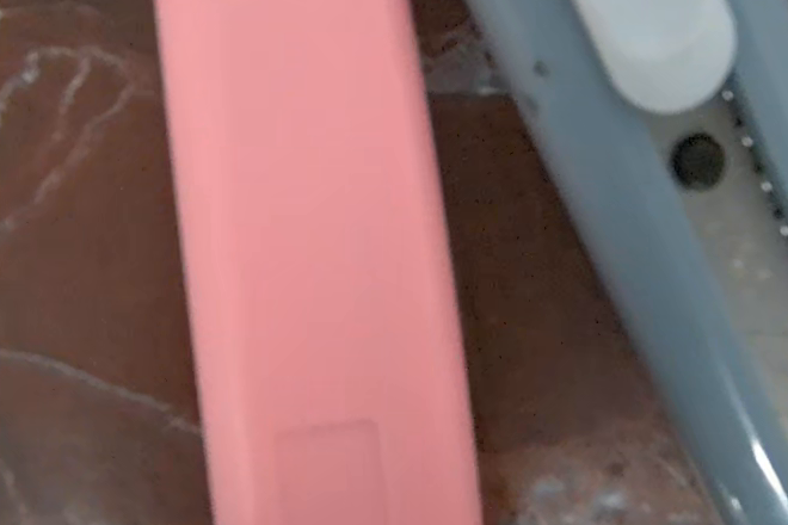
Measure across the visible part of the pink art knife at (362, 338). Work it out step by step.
Physical size ≈ 2.6 cm
Opposite edges: (193, 359), (461, 327)
Size in the image = √((461 - 193)² + (359 - 327)²) = 270 px
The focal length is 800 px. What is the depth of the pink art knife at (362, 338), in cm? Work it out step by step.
Depth = focal length × physical size / size in the image = 800 × 2.6 / 270 = 7.7 cm
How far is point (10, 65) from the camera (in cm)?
8.5
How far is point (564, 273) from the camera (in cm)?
9.1
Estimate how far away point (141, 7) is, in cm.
8.5
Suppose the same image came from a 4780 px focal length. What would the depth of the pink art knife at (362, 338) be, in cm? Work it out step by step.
Depth = focal length × physical size / size in the image = 4780 × 2.6 / 270 = 46.0 cm
